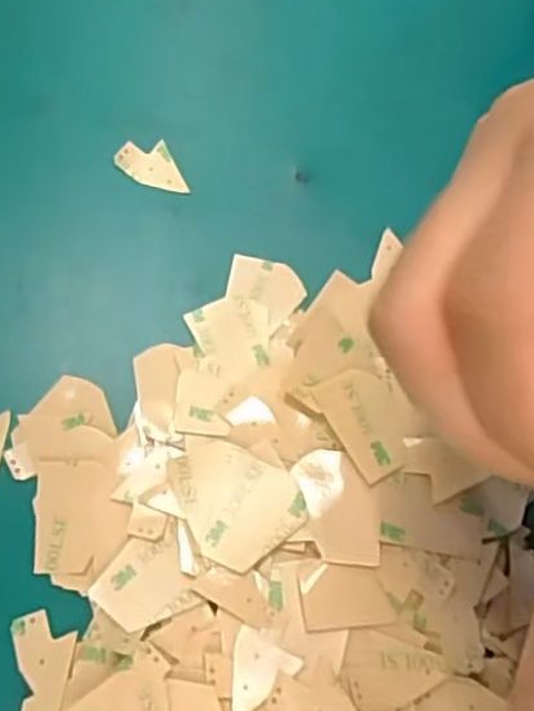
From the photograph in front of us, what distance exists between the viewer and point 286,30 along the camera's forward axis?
29.1 centimetres

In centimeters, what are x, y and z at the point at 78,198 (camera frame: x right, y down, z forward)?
(-6.2, -5.2, 25.7)

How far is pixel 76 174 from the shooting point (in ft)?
0.85

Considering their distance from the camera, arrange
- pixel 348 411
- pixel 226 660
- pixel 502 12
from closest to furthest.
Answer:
pixel 226 660, pixel 348 411, pixel 502 12

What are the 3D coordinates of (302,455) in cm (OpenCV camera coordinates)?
(0.9, 2.7, 23.3)

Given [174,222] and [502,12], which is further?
[502,12]

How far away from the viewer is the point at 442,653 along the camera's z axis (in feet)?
0.71

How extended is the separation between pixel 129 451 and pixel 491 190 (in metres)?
0.13

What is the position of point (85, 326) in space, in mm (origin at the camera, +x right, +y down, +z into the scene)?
(-56, -9, 246)

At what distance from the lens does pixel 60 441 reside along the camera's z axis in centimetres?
23.2

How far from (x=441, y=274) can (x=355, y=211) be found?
0.393 feet

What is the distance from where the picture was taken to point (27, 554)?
22.4 centimetres

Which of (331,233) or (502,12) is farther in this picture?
(502,12)

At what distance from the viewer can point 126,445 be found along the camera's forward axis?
23.2cm

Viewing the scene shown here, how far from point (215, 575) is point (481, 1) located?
229 mm

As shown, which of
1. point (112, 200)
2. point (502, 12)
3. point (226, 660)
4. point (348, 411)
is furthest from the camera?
point (502, 12)

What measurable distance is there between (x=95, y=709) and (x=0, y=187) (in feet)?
0.51

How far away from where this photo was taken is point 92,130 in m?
0.27

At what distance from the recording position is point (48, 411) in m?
0.23

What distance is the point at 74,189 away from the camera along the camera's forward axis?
0.26 metres

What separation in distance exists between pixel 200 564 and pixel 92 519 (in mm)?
33

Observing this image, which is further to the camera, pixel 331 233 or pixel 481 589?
pixel 331 233

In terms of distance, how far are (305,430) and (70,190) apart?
108mm
